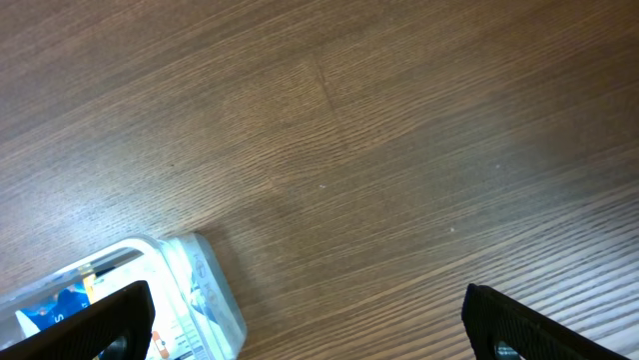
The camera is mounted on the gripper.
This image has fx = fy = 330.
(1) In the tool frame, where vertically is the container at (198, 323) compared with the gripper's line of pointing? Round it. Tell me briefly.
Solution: Moving 14 centimetres down aligns it.
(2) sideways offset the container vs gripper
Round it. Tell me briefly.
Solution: 9 centimetres left, more or less.
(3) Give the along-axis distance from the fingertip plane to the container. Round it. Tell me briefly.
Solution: That'd be 11 centimetres.
